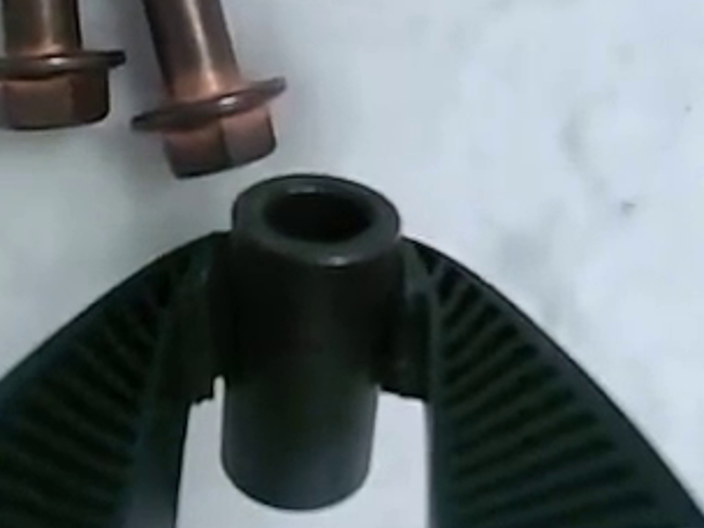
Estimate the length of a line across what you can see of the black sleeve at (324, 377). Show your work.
True size ≈ 4.0 cm
Edges: (321, 509), (330, 178)
Apparent size = √((330 - 321)² + (509 - 178)²) = 331 px
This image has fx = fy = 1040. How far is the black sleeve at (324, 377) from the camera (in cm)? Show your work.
Depth = focal length × true size / apparent size = 1040 × 4.0 / 331 = 12.6 cm
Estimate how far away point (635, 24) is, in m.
0.15
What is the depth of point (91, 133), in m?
0.15
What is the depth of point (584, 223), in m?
0.15
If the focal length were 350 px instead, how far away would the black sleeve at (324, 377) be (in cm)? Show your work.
Depth = focal length × true size / apparent size = 350 × 4.0 / 331 = 4.2 cm
